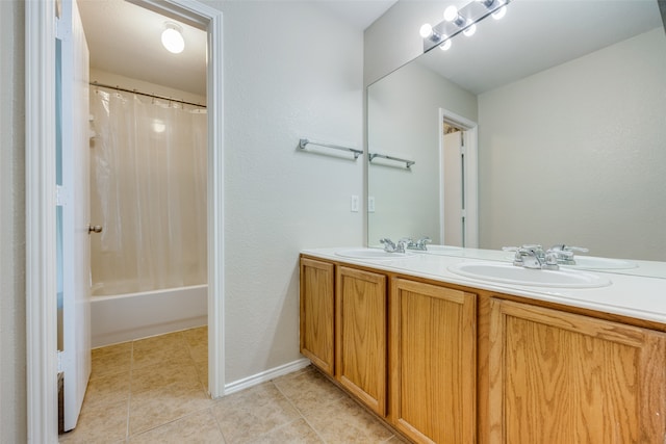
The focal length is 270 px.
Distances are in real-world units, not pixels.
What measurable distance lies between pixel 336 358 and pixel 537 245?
1.08 meters

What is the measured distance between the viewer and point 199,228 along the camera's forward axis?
2729 mm

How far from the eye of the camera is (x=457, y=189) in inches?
59.3

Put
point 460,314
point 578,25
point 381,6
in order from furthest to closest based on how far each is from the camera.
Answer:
point 381,6
point 578,25
point 460,314

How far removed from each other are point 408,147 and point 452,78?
18.0 inches

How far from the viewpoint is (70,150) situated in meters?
1.17

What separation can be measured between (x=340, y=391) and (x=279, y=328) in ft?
1.63

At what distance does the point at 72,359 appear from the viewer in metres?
1.18

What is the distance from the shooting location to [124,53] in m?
2.10

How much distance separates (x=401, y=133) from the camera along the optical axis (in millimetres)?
1839

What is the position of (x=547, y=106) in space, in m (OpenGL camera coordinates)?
(0.93, 0.50, -1.15)

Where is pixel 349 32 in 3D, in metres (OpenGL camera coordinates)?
(0.12, 1.40, -1.96)

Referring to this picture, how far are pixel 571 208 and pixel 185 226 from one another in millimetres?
2899

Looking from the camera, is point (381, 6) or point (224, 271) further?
point (381, 6)

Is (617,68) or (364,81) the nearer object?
(617,68)

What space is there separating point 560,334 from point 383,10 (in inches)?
83.4

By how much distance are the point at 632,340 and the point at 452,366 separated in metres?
0.46

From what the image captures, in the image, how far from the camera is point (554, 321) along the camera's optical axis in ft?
2.19

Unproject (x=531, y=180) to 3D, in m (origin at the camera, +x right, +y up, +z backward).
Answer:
(0.90, 0.19, -1.21)

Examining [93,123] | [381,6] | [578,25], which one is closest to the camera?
[578,25]

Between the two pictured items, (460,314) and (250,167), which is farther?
(250,167)

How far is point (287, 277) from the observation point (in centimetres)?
167

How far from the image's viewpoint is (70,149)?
45.9 inches
